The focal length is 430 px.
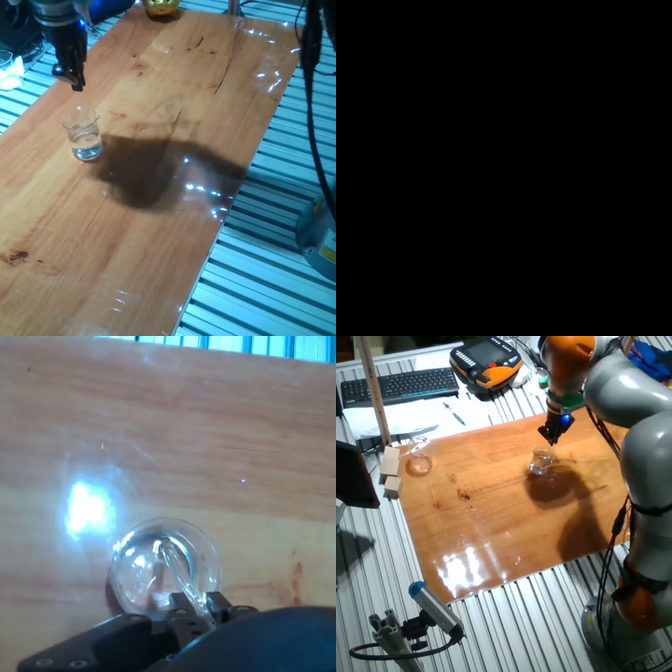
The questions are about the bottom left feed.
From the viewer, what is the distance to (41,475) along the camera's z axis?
0.40 m

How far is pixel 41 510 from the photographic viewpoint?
15.58 inches

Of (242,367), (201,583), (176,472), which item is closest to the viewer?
(201,583)

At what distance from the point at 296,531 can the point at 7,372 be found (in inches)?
12.73

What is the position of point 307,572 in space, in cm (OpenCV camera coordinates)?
(13.4, 6.6, 43.3)

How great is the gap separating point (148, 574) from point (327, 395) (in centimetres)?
26.1

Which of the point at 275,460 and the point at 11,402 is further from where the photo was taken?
the point at 275,460

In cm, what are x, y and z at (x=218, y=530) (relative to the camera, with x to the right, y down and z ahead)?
(4.8, 2.6, 42.3)

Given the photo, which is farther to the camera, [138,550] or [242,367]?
[242,367]

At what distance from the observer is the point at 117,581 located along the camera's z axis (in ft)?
1.27

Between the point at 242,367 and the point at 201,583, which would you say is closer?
the point at 201,583

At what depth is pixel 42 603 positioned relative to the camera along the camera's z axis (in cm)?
38.4

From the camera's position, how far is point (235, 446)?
43.9 cm

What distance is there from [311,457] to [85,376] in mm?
241

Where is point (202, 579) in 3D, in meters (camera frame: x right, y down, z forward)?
(0.031, 0.068, 0.396)

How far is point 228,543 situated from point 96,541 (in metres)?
0.13

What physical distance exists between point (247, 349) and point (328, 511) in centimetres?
18.4

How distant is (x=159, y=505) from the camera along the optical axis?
417mm

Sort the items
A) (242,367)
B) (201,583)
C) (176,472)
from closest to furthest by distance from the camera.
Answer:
1. (201,583)
2. (176,472)
3. (242,367)

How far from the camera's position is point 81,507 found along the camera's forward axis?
0.40 meters

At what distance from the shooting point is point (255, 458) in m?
0.44

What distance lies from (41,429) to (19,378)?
2.23 inches

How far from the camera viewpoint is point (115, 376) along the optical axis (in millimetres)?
429
